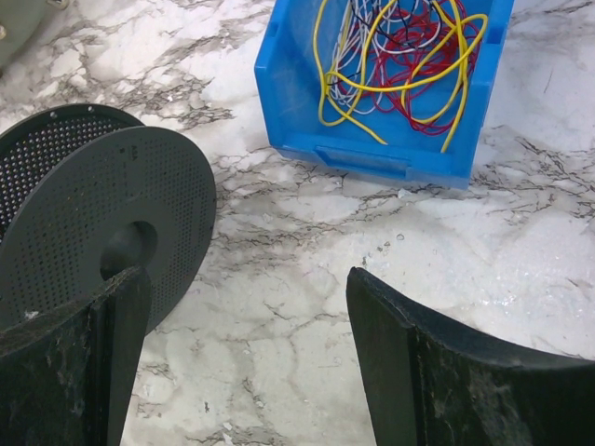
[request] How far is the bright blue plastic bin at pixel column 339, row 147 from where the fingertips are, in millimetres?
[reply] 188 millimetres.
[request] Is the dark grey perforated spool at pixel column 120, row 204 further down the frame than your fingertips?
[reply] No.
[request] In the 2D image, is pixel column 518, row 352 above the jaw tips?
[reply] No.
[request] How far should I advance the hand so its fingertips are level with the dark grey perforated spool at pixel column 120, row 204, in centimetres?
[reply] 10.4 centimetres.
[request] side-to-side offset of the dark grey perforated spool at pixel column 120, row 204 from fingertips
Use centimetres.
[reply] Left: 8.9 centimetres.
